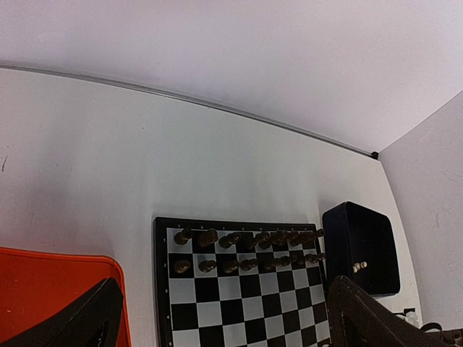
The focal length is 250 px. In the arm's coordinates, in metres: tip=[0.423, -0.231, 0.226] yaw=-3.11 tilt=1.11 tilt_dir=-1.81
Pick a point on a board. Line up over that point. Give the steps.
Board: pixel (256, 307)
Going straight down, the gripper lands at: (138, 304)
Offset right in the image ≈ 0.152 m
Offset up in the image ≈ 0.005 m
Image right, in the arm's axes = (cos(yaw), sin(yaw)) = (cos(-3.11), sin(-3.11)) = (-1.000, -0.032)
Image up, in the arm's axes = (-sin(yaw), cos(yaw)) = (0.032, -1.000)
Move = offset right × image right + offset up × image up = 0.152 × (-1.000, -0.032) + 0.005 × (0.032, -1.000) = (-0.152, -0.010) m
Target = tip + move = (0.423, -0.231) + (-0.152, -0.010) = (0.271, -0.241) m
Length of the move = √((-0.152)² + (-0.010)²) = 0.152 m
Lined up already (within 0.02 m)? 0.152 ≥ 0.02, so no
